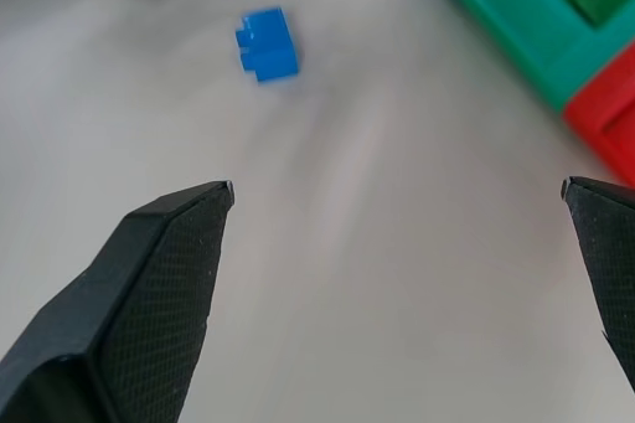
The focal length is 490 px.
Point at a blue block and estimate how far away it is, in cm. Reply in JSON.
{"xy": [264, 39], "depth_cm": 21.9}
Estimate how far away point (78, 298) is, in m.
0.060
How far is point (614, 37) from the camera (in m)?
0.164
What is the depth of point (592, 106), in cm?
16.9
